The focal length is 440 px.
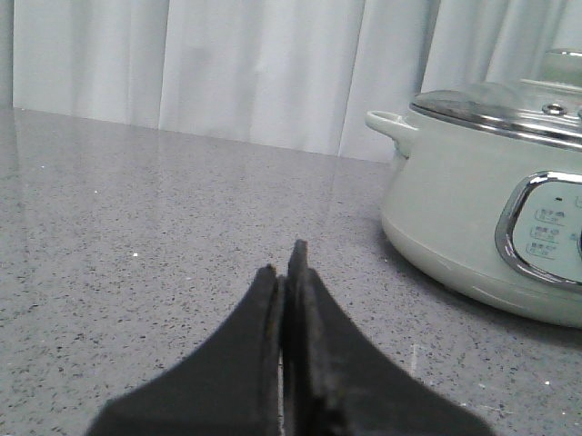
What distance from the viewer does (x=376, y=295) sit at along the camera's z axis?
337 mm

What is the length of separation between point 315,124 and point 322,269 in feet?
1.46

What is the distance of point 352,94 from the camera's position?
0.74 metres

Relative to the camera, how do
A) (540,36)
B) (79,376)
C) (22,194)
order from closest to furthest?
(79,376), (22,194), (540,36)

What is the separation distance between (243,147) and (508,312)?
50.1 centimetres

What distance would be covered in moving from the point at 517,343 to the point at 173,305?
0.756 ft

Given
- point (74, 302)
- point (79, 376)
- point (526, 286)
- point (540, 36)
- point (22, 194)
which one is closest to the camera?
point (79, 376)

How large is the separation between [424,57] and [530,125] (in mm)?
481

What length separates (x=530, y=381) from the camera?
0.27 m

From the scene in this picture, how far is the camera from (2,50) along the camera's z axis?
29.24 inches

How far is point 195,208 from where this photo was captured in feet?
1.49

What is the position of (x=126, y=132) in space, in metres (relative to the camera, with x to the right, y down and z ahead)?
(-0.268, -0.107, 0.729)

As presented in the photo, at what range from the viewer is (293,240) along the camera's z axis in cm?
41.2

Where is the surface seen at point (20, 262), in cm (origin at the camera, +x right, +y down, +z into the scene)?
(-18.9, 4.5, 31.3)

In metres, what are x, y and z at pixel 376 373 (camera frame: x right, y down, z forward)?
(0.013, 0.027, 0.070)

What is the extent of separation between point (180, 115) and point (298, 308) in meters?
0.71

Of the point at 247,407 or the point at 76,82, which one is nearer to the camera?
the point at 247,407

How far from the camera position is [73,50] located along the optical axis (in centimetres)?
73.9

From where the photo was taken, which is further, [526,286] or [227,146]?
[227,146]

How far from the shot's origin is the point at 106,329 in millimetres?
258

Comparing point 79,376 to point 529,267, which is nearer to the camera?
point 79,376

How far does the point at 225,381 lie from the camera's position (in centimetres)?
6.5

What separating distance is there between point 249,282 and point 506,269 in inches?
7.04
